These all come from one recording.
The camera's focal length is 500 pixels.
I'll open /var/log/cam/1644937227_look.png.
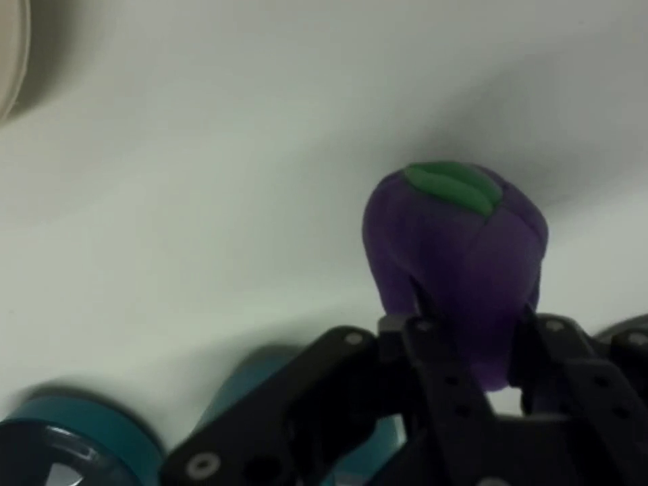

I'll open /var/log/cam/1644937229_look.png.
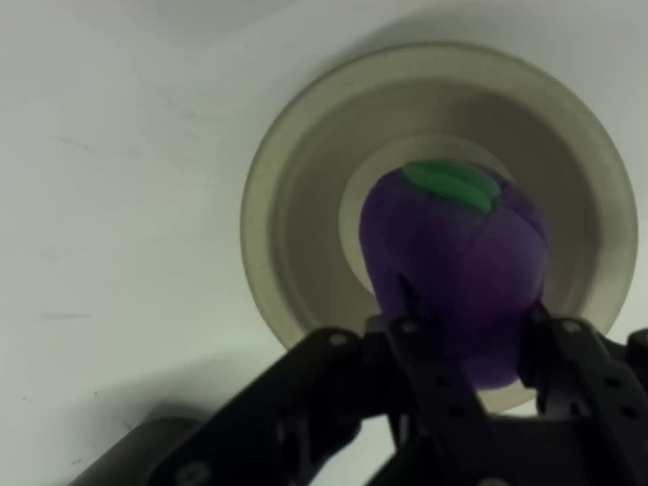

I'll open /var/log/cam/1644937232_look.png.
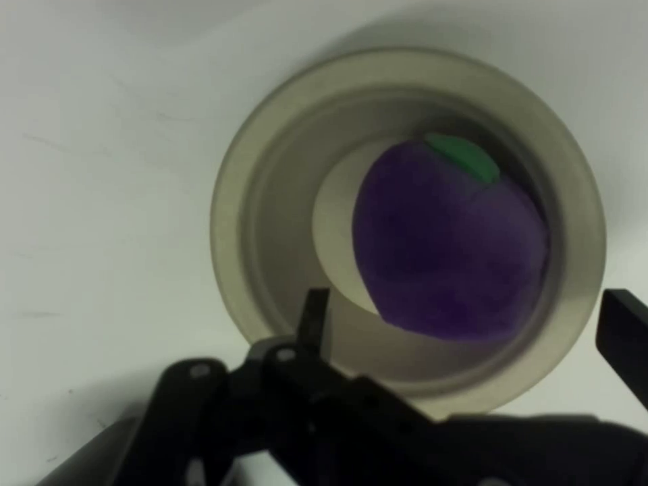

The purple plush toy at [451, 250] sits 16.7 cm from the camera.
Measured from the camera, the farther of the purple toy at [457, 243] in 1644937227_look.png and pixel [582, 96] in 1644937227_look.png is pixel [582, 96] in 1644937227_look.png.
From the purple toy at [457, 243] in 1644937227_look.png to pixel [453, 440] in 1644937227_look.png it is 7.0 cm.
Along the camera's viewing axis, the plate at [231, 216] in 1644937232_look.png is 22.0 cm out.
